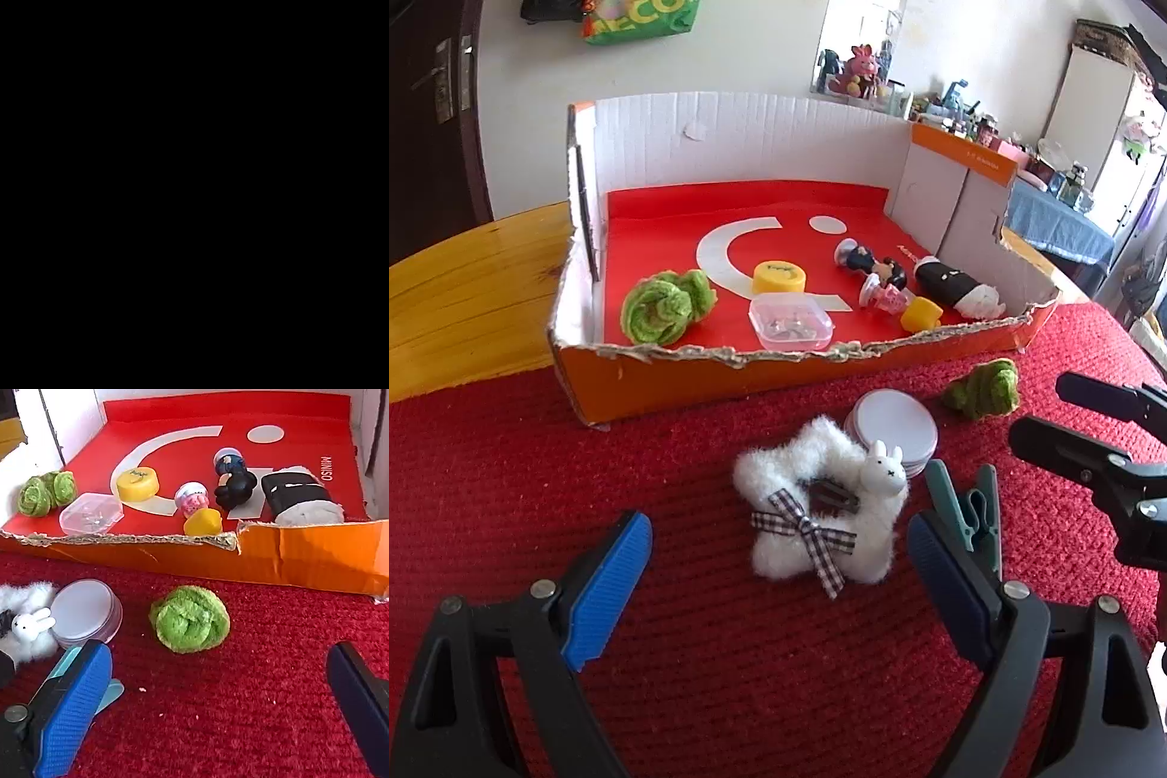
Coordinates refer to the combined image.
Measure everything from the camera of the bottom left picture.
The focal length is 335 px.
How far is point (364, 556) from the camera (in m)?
0.125
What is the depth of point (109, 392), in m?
0.315
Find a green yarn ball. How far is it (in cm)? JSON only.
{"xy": [190, 618], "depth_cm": 12.6}
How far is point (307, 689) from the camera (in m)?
0.126
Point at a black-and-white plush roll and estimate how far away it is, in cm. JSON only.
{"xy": [301, 499], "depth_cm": 16.4}
